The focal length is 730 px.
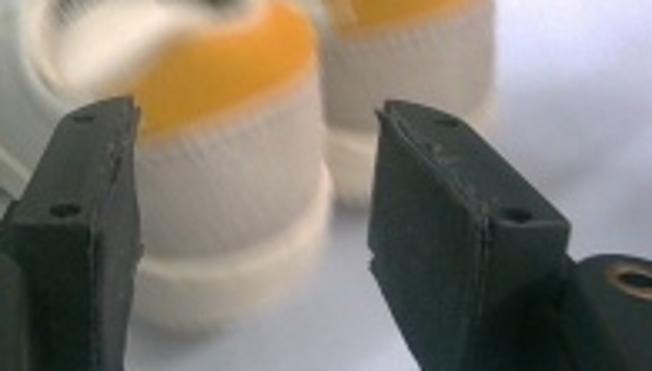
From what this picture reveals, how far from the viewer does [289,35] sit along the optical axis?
0.135m

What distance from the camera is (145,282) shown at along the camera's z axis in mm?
150

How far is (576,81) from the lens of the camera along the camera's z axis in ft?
0.914

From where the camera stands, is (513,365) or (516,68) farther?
(516,68)

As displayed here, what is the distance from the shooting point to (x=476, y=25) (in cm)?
17.6

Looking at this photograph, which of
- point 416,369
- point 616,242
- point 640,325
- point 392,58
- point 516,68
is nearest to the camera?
point 640,325

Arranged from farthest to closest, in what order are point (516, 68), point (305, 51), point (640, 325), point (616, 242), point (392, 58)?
point (516, 68) → point (616, 242) → point (392, 58) → point (305, 51) → point (640, 325)

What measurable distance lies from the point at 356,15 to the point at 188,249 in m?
0.065

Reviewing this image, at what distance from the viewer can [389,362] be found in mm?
193

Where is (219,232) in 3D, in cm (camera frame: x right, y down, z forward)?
(-2.2, 0.9, 14.4)

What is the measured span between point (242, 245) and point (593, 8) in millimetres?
219

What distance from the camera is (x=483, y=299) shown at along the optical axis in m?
0.069

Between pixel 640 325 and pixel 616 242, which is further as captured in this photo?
pixel 616 242

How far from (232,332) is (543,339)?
0.127m

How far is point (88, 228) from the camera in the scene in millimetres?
63

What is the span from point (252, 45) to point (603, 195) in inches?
5.96

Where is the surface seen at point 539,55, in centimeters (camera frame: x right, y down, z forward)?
(7.7, -4.9, 28.4)

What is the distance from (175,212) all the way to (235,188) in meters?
0.013

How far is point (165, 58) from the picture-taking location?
0.130m

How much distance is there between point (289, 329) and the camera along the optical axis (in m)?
0.192

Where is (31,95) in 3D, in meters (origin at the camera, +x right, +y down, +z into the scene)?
(-0.065, -0.020, 0.151)

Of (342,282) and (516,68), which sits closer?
(342,282)
